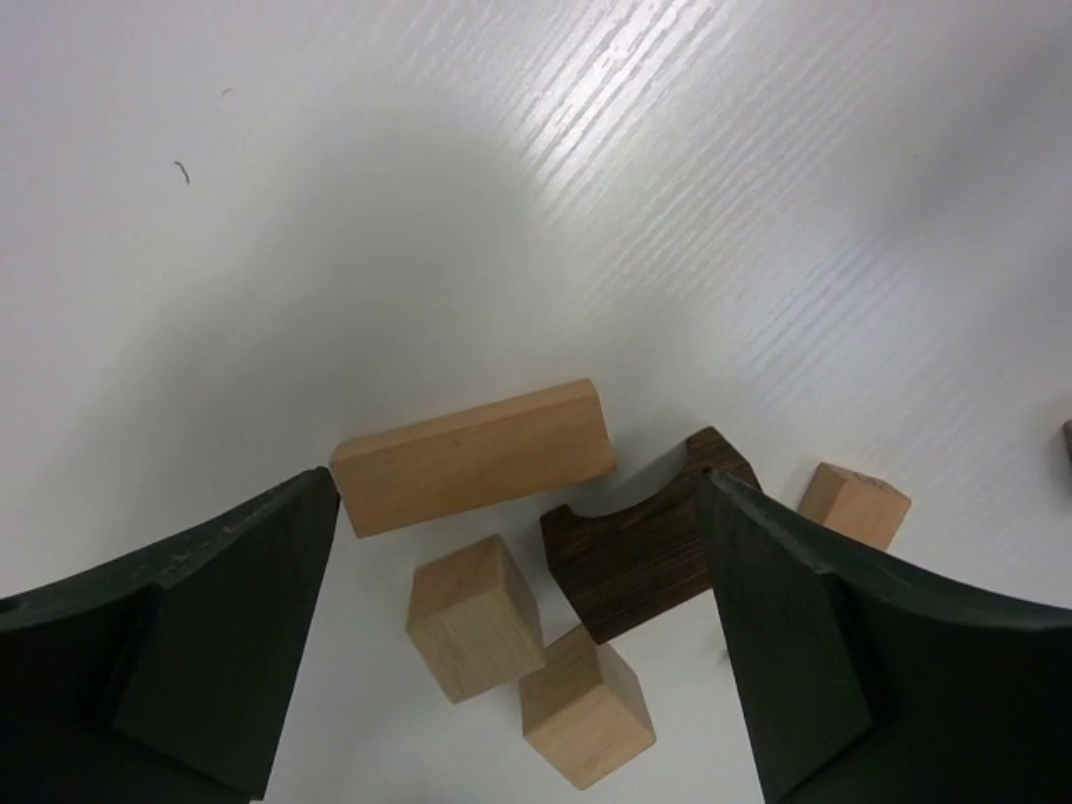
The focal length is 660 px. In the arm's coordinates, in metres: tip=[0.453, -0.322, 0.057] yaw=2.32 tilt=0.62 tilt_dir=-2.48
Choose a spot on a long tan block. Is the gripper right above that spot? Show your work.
Long tan block: pixel (526, 444)
Where the gripper would land: (510, 445)
Offset right in the picture ≈ 0.005 m
Offset up in the picture ≈ -0.001 m
Picture right, in the arm's axes = (cos(yaw), sin(yaw)) = (cos(2.32), sin(2.32)) = (-0.681, 0.732)
Picture up, in the arm's axes = (-sin(yaw), cos(yaw)) = (-0.732, -0.681)
Move = offset right · picture right + offset up · picture up = 0.005 · (-0.681, 0.732) + (-0.001) · (-0.732, -0.681) = (-0.003, 0.004) m
New position = tip + move = (0.453, -0.322) + (-0.003, 0.004) = (0.450, -0.318) m
Length of the move = √((-0.003)² + 0.004²) = 0.005 m
Lined up (within 0.02 m)? 0.005 < 0.02, so yes
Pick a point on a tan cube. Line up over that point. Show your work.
Tan cube: pixel (587, 719)
Where the gripper would land: (510, 445)
Offset right in the picture ≈ 0.021 m
Offset up in the picture ≈ -0.081 m
Picture right, in the arm's axes = (cos(yaw), sin(yaw)) = (cos(2.32), sin(2.32)) = (-0.681, 0.732)
Picture up, in the arm's axes = (-sin(yaw), cos(yaw)) = (-0.732, -0.681)
Move = offset right · picture right + offset up · picture up = 0.021 · (-0.681, 0.732) + (-0.081) · (-0.732, -0.681) = (0.045, 0.071) m
New position = tip + move = (0.453, -0.322) + (0.045, 0.071) = (0.498, -0.251) m
Length of the move = √(0.045² + 0.071²) = 0.084 m
Already lined up (within 0.02 m)? 0.084 ≥ 0.02, so no
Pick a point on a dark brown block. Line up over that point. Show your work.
Dark brown block: pixel (627, 565)
Where the gripper would land: (510, 445)
Offset right in the picture ≈ 0.030 m
Offset up in the picture ≈ -0.031 m
Picture right, in the arm's axes = (cos(yaw), sin(yaw)) = (cos(2.32), sin(2.32)) = (-0.681, 0.732)
Picture up, in the arm's axes = (-sin(yaw), cos(yaw)) = (-0.732, -0.681)
Move = offset right · picture right + offset up · picture up = 0.030 · (-0.681, 0.732) + (-0.031) · (-0.732, -0.681) = (0.002, 0.043) m
New position = tip + move = (0.453, -0.322) + (0.002, 0.043) = (0.455, -0.279) m
Length of the move = √(0.002² + 0.043²) = 0.043 m
Already lined up (within 0.02 m)? 0.043 ≥ 0.02, so no
